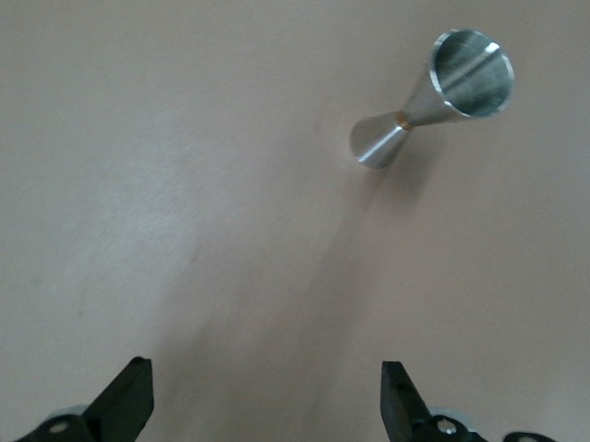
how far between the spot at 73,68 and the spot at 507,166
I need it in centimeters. 34.3
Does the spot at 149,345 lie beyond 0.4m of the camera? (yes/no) no
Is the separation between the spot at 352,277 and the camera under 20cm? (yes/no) no
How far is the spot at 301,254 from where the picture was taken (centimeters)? 27.7
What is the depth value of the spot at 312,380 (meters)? 0.268
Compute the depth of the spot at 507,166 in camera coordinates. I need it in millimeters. 333
